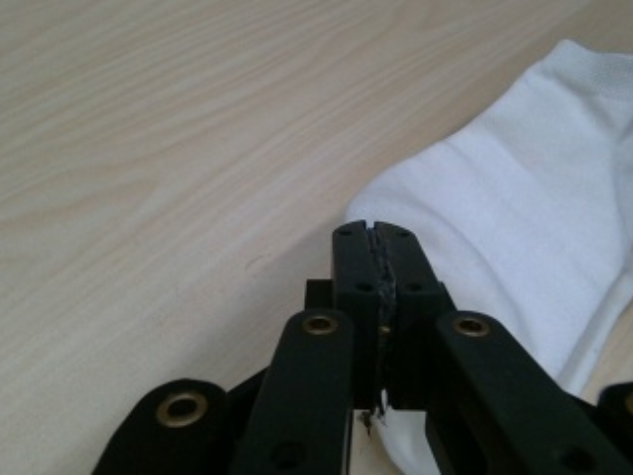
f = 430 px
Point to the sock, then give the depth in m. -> (x=529, y=216), 0.188 metres
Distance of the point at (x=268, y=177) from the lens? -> 0.200 metres
